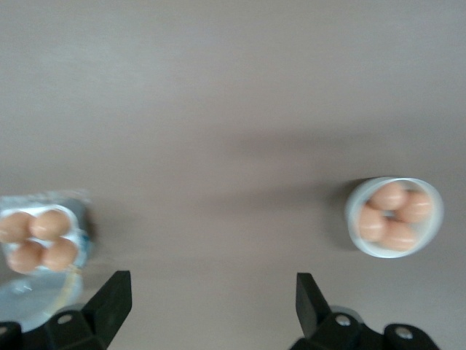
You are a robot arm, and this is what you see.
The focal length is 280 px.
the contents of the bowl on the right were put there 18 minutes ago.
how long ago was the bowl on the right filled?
18 minutes ago

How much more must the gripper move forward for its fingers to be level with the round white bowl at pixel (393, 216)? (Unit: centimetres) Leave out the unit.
23.3

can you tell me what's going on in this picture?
it's a slightly blurry view of a plain greyish surface with a white bowl of brown egg-like things on the right and a clear-looking container of similar ones on the left. two black gripper fingers poke in along the bottom edge.

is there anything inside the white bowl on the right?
yes, some brown egg-like things

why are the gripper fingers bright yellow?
they aren't, they're black

